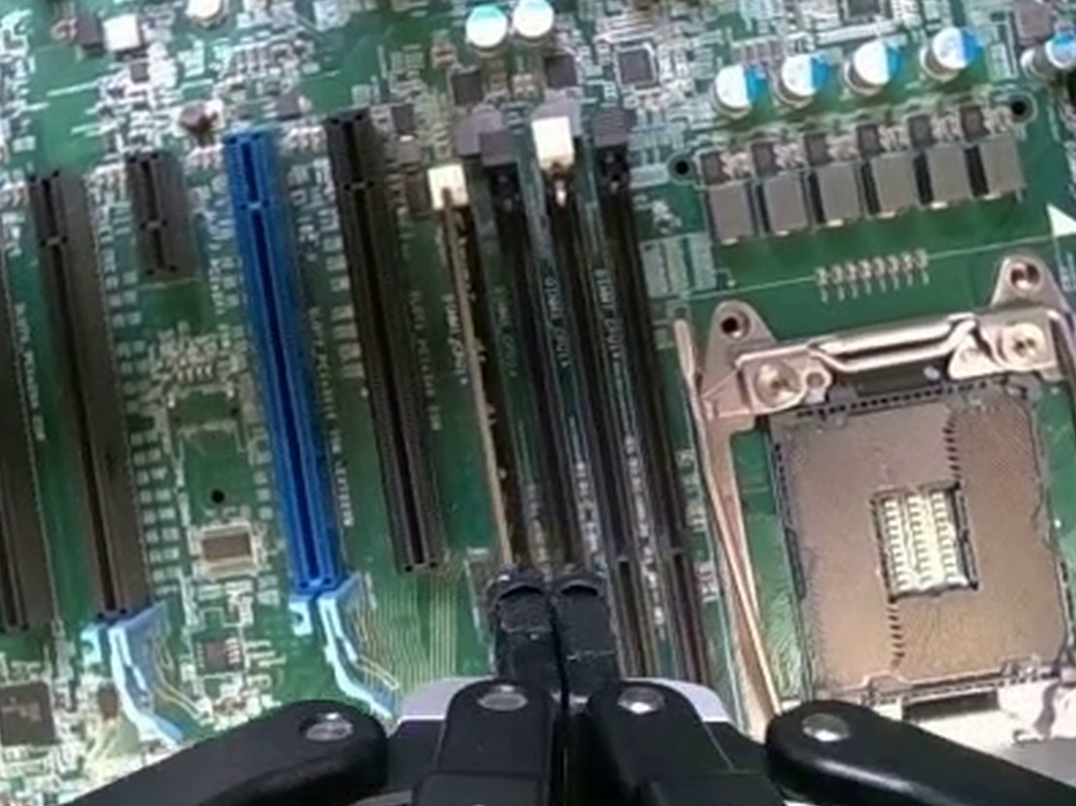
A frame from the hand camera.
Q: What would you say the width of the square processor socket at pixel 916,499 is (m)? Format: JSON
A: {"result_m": 0.048}
